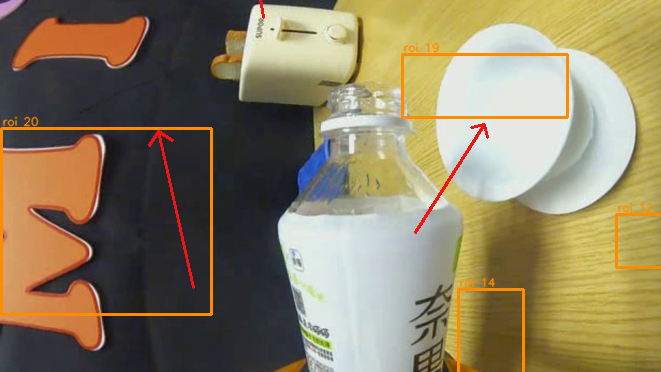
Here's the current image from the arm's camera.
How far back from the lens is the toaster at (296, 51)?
41.1 cm.

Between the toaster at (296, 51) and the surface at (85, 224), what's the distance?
44.9 cm.

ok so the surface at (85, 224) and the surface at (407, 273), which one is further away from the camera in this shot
The surface at (85, 224).

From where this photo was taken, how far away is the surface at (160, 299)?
49.4 cm.

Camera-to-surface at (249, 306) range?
54.7 cm.

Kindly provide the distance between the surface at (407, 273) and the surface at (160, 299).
54.2 cm.

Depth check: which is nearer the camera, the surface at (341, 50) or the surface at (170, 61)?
The surface at (341, 50).

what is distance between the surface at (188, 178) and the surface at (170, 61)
25.6 cm.

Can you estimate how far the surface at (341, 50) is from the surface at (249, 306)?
47.8 cm.

